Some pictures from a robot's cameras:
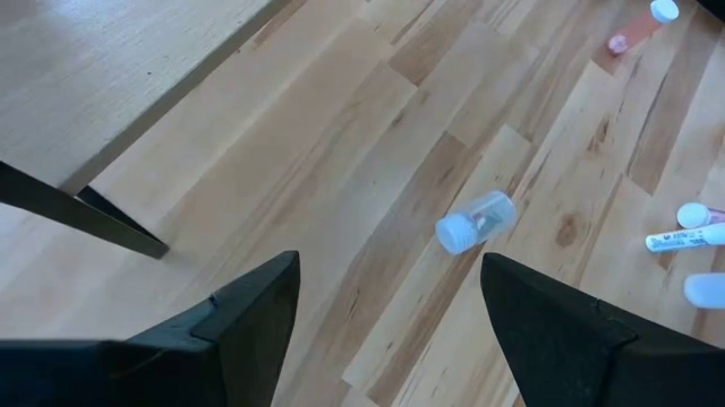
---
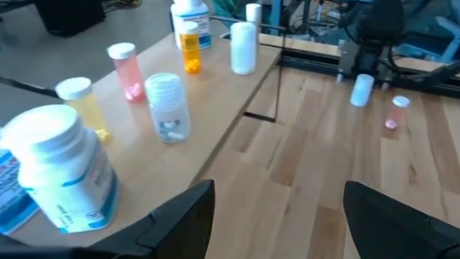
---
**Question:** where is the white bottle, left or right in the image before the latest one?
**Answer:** Right

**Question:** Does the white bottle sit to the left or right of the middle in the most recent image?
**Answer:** Left

